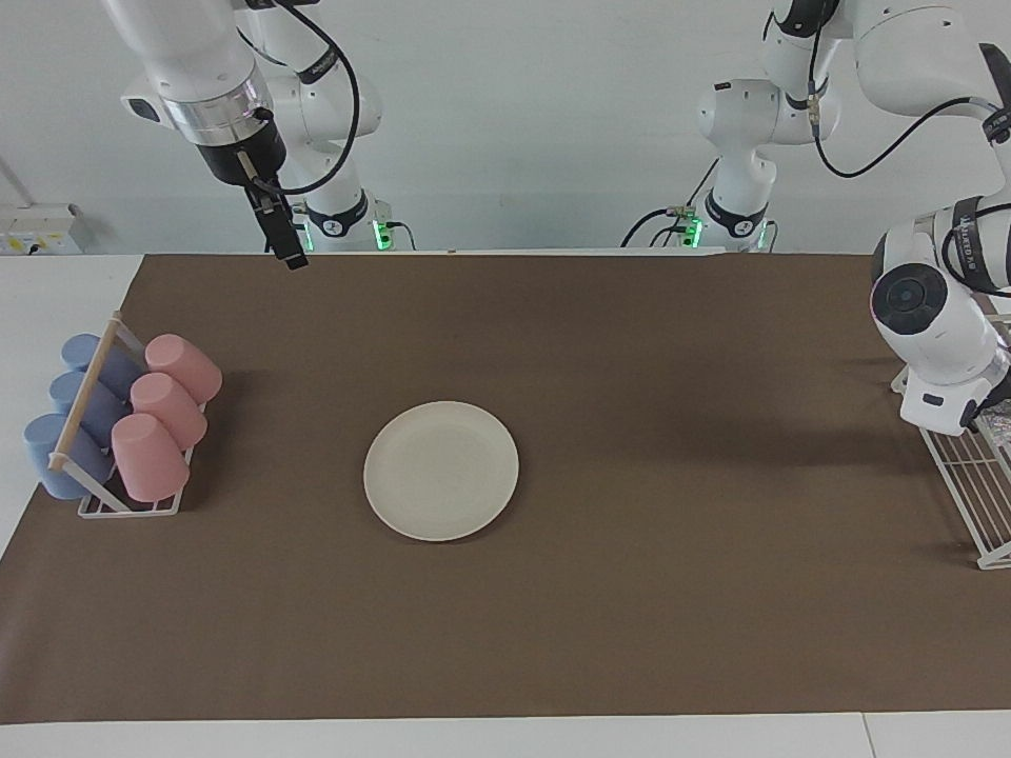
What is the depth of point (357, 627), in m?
0.841
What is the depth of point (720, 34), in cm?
154.6
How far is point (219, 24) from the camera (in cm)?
50.5
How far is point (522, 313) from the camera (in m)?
1.166
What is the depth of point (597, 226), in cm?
202.3
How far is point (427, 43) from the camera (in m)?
1.532
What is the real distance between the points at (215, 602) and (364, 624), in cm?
20.4
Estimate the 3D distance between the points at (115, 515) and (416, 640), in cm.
47.1
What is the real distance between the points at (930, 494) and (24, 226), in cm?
231.4
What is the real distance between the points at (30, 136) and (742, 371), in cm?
185.9
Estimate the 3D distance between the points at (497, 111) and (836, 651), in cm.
143.8
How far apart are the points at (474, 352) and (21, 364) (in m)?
0.747
